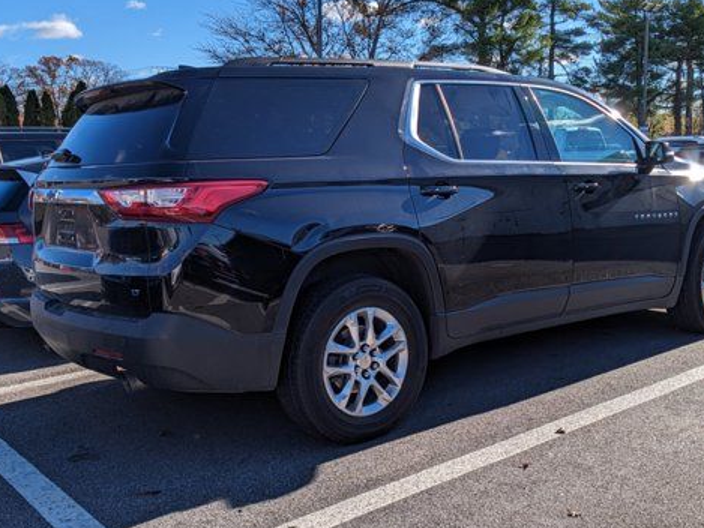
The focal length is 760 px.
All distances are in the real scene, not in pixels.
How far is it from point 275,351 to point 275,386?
201mm

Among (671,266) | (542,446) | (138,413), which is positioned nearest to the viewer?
(542,446)

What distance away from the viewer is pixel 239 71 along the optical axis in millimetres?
3726

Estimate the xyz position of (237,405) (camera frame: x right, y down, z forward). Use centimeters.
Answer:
(-68, 85, 455)

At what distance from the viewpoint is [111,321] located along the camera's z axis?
3498mm

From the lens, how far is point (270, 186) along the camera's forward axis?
3.53 metres

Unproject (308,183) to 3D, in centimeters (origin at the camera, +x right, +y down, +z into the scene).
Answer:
(-21, -39, 365)

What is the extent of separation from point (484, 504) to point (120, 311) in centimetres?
183

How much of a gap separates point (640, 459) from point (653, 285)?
2.06 metres

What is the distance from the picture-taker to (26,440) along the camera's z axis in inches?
162

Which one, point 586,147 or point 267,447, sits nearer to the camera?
point 267,447

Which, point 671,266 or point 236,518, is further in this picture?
point 671,266

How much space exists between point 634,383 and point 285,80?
2.82 metres

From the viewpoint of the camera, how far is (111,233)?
138 inches

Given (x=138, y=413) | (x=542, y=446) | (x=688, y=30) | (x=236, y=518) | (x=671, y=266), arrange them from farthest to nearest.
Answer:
1. (x=688, y=30)
2. (x=671, y=266)
3. (x=138, y=413)
4. (x=542, y=446)
5. (x=236, y=518)

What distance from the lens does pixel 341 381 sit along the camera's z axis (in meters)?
3.82

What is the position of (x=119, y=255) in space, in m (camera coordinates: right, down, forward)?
(-1.07, -0.04, 3.47)

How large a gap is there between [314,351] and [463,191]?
1274mm

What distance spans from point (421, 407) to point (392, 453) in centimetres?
70

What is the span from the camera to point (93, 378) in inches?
204

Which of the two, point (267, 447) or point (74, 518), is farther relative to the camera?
point (267, 447)

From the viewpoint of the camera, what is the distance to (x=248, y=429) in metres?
4.16

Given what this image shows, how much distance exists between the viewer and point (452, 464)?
11.9 ft
